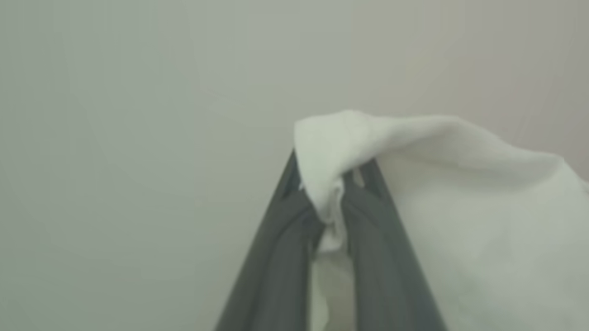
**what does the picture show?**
Two dark gripper fingers pinch a piece of white cloth in front of a plain pale background.

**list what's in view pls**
dark gripper fingers, white cloth, plain pale background

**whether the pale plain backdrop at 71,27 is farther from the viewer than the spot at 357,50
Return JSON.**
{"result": true}

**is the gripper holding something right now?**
yes, it is

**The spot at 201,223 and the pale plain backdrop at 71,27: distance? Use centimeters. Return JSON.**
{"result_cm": 18}

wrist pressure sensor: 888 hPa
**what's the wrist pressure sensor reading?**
The wrist pressure sensor reads 888 hPa.

